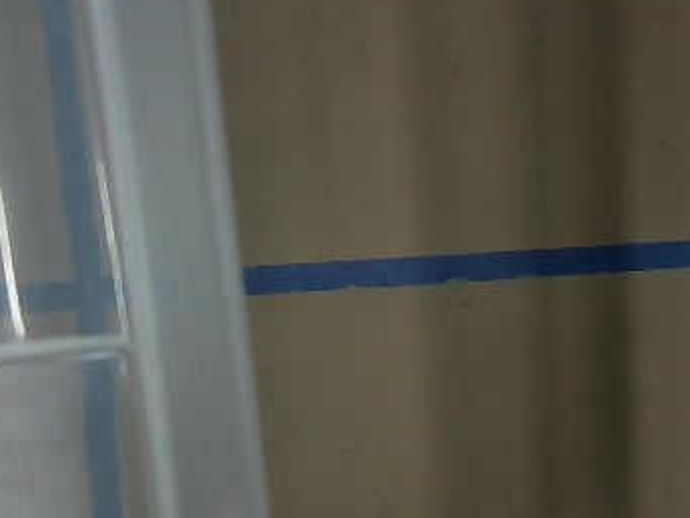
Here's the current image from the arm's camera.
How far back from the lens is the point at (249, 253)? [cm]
31.0 centimetres
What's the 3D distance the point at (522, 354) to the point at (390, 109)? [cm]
9.7 centimetres
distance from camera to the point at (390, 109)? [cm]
30.3 centimetres
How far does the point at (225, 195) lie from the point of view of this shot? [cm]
30.5 centimetres
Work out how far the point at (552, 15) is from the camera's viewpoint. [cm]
30.1 centimetres
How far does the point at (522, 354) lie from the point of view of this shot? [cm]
32.4 centimetres
